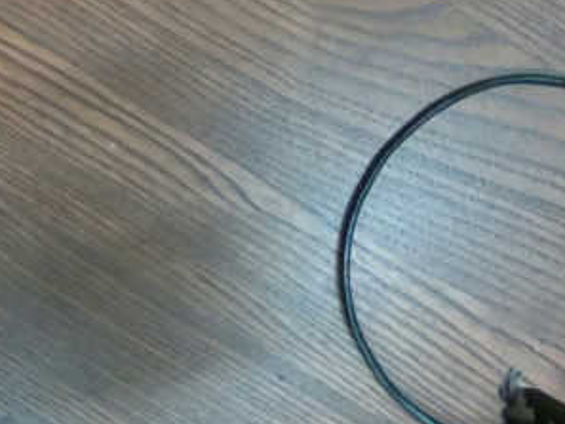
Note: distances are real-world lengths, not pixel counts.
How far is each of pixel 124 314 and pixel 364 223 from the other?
126 mm

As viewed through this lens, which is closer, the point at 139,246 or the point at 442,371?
the point at 139,246

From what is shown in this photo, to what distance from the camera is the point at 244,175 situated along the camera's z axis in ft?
0.99

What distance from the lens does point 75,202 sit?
292 millimetres

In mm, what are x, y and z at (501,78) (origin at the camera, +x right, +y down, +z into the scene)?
(107, -66, 319)

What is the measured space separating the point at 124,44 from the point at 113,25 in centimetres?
1.1

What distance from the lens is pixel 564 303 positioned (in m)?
0.33

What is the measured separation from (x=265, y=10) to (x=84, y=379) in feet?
0.66

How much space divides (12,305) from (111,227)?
0.06m

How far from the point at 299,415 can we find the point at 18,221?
16.7 cm

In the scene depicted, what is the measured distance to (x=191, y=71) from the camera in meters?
0.30

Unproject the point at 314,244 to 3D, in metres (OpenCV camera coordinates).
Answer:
(0.015, 0.016, 0.308)

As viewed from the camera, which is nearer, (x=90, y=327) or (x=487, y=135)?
(x=90, y=327)

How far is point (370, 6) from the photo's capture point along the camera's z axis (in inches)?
12.24

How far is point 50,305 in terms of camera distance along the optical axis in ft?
0.96

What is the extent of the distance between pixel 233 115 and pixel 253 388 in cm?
13.5

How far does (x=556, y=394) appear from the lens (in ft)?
1.07

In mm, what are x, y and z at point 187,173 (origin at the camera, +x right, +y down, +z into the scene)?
(-47, -19, 300)

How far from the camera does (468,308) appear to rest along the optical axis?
320 millimetres

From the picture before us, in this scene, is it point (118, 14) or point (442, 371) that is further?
point (442, 371)

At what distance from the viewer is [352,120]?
310 mm
